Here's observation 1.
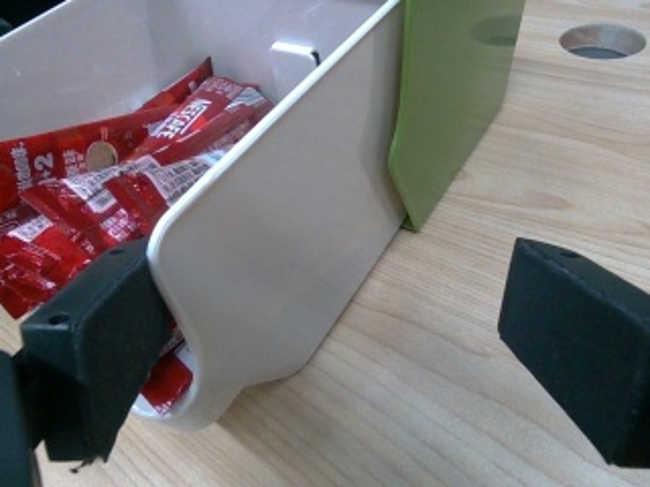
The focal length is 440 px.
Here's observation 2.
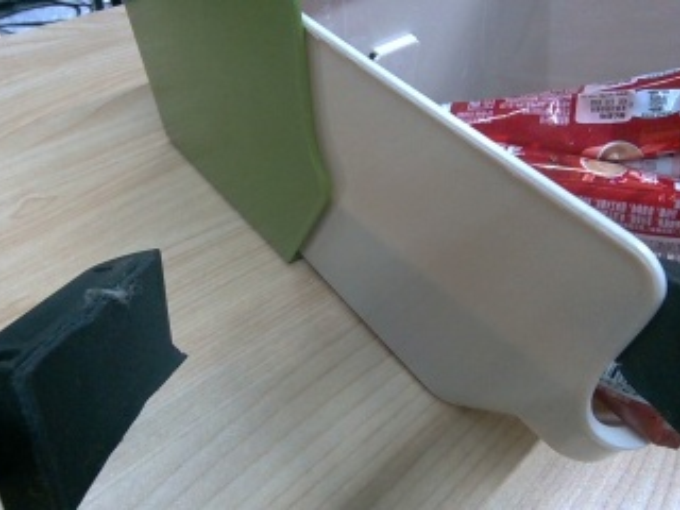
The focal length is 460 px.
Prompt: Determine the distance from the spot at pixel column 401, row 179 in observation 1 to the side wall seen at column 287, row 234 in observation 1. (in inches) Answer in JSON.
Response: {"estimate_in": 2.8}

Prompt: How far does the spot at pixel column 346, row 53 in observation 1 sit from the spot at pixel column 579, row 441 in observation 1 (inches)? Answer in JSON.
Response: {"estimate_in": 5.8}

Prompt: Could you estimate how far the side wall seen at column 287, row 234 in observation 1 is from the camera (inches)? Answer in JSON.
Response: {"estimate_in": 4.4}

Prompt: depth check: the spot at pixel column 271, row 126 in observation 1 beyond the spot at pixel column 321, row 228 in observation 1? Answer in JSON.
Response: {"estimate": false}

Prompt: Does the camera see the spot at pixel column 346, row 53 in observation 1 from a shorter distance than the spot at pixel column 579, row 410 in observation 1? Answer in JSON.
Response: {"estimate": false}

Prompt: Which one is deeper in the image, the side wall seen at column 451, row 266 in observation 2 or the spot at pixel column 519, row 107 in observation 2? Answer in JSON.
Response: {"estimate": "spot at pixel column 519, row 107 in observation 2"}

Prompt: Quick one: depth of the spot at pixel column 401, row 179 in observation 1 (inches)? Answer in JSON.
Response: {"estimate_in": 6.6}

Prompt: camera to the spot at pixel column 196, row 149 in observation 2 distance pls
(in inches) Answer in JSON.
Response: {"estimate_in": 9.1}

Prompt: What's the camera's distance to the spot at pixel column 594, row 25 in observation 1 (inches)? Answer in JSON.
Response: {"estimate_in": 13.2}

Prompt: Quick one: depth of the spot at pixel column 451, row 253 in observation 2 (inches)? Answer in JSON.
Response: {"estimate_in": 4.2}

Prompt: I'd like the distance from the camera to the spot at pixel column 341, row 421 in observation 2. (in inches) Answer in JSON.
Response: {"estimate_in": 6.6}

